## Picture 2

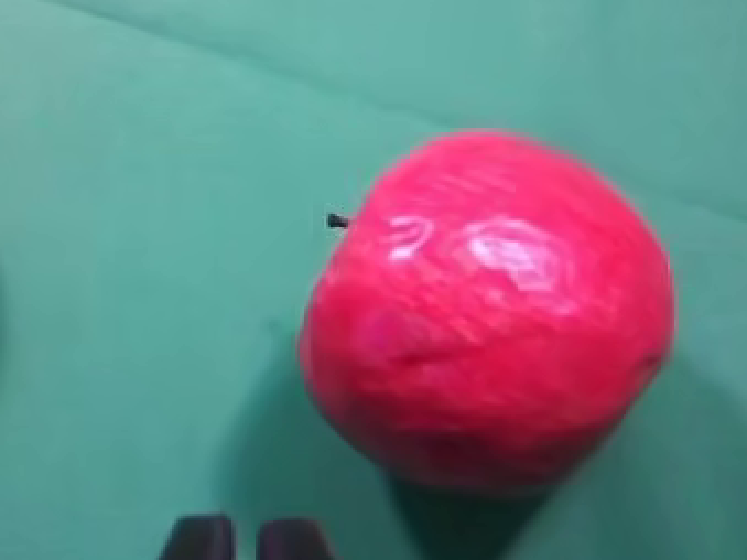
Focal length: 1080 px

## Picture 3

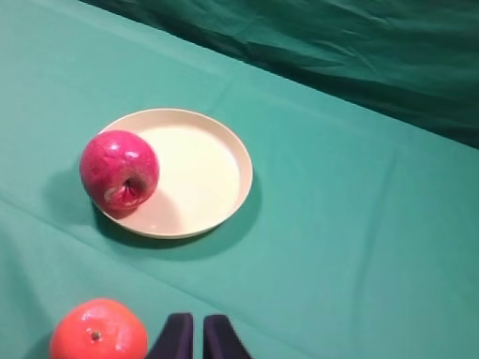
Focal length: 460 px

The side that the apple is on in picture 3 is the left.
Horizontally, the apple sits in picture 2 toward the right.
